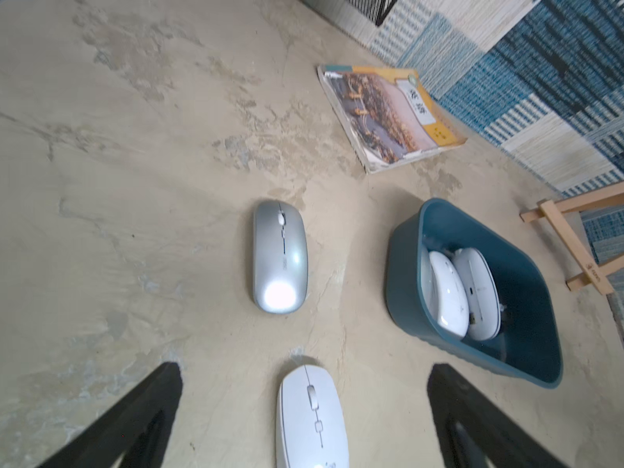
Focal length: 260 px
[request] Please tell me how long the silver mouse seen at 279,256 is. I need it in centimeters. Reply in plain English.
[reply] At its longest, the silver mouse seen at 279,256 measures roughly 10 cm.
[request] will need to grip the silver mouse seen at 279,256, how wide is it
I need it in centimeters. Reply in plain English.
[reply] The physical width of the silver mouse seen at 279,256 comes out to 5 cm.
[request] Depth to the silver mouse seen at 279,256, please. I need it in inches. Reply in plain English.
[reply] Looking through the camera, the silver mouse seen at 279,256 is about 10 in away.
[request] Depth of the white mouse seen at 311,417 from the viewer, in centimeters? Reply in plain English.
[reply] The white mouse seen at 311,417 is at a depth of 21 cm.
